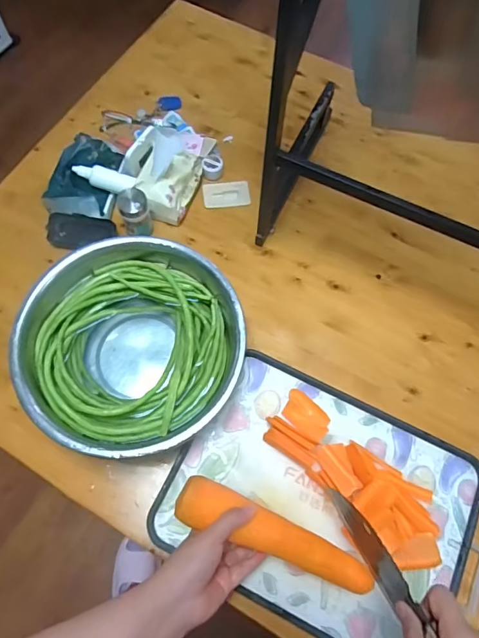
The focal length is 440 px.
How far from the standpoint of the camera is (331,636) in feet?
1.755

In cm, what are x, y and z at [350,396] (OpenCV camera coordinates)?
(16.1, 11.2, 64.3)

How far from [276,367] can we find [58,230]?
41.9 centimetres

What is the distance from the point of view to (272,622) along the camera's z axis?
0.560m

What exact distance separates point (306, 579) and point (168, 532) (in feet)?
0.602

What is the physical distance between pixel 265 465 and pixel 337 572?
15.2 centimetres

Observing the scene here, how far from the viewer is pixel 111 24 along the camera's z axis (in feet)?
6.743

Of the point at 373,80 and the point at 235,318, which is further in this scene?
the point at 235,318

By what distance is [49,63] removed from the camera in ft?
6.392

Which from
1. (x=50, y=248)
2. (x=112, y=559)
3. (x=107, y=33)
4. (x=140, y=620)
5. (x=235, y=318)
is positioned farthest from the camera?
(x=107, y=33)

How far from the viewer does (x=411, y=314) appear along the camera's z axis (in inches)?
27.74

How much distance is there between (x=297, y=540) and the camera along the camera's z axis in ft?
1.699

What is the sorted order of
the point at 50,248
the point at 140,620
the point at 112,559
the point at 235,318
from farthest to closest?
the point at 112,559 > the point at 50,248 > the point at 235,318 > the point at 140,620

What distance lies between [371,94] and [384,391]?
16.19 inches

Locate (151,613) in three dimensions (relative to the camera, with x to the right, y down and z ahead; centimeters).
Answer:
(-8.2, 27.4, 41.4)

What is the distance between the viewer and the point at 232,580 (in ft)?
1.647

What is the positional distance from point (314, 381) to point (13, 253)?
52.3 centimetres

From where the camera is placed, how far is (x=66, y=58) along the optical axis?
77.99 inches

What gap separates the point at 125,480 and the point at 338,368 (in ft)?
1.149

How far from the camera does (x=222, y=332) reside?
2.011 ft

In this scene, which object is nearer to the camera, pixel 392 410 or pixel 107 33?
pixel 392 410

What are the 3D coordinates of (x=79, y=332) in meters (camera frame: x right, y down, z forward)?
(-0.218, 0.018, 0.606)

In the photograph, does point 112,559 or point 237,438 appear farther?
point 112,559
